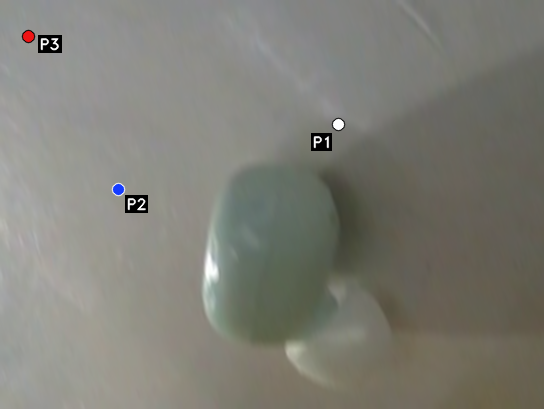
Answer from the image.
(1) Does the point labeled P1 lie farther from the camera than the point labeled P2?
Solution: Nope
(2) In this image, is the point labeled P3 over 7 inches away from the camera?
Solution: Nope
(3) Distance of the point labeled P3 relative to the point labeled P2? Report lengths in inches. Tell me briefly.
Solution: Around 0.9 inches, point to point.
